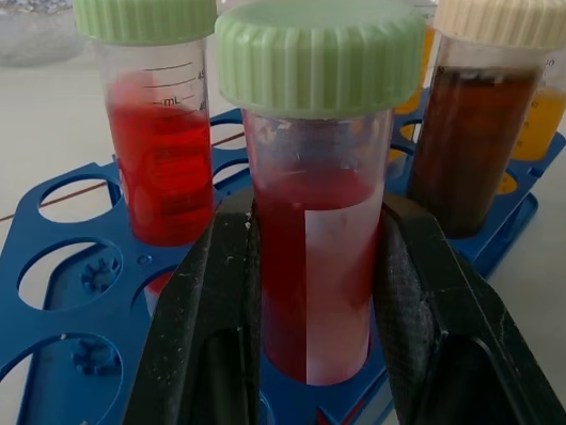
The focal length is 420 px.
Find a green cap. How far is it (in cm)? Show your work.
Location: (136, 8)
Endpoints: (74, 7), (215, 7)
Apparent size = 215 − 74 = 141 px
Real size ≈ 3.5 cm
Depth = focal length × real size ÷ apparent size = 420 × 3.5 ÷ 141 = 10.4 cm
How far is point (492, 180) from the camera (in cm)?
13.5
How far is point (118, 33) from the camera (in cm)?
10.4
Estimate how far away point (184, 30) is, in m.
0.110
